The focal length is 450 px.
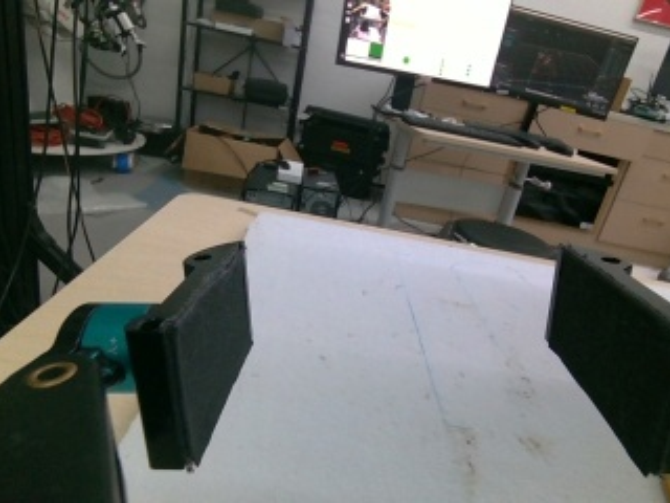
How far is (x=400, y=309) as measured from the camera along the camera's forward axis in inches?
12.82

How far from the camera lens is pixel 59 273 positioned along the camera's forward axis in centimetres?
118.4

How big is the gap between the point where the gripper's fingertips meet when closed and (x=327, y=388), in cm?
13.5

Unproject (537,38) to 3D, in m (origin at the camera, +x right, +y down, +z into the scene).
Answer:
(0.806, -0.848, 1.762)

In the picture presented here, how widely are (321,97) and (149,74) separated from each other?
115.6cm

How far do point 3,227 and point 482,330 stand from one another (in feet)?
3.687

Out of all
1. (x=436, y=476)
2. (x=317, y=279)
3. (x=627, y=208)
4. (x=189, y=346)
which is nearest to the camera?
(x=189, y=346)

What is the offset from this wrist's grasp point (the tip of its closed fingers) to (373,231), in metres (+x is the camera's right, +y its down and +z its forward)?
(0.025, -0.027, 0.359)

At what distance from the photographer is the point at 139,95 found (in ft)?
10.220

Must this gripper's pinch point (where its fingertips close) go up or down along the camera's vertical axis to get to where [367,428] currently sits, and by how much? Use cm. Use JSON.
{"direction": "down", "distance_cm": 7.5}

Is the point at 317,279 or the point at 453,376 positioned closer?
the point at 453,376

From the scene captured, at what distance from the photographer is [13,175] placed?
1.022 m

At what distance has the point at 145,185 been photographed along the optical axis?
2555mm

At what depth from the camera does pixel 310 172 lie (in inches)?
79.04

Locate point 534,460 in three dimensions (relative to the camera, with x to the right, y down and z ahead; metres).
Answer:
(0.094, 0.098, 0.209)

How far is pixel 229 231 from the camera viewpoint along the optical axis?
44.5 centimetres

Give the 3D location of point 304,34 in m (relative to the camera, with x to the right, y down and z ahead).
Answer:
(-0.187, -1.353, 2.826)

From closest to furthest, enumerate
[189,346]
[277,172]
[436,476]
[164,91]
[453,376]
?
1. [189,346]
2. [436,476]
3. [453,376]
4. [277,172]
5. [164,91]

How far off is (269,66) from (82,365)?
3259 mm

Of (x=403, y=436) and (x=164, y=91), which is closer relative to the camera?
(x=403, y=436)

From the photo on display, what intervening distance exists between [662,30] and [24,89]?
330.8 cm

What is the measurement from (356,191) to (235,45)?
51.74 inches

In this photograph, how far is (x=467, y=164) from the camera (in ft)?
8.040

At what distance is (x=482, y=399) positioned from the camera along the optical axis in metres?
0.244

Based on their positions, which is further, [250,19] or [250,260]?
[250,19]

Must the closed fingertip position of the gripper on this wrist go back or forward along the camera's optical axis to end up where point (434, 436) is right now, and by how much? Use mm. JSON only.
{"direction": "forward", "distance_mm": 99}
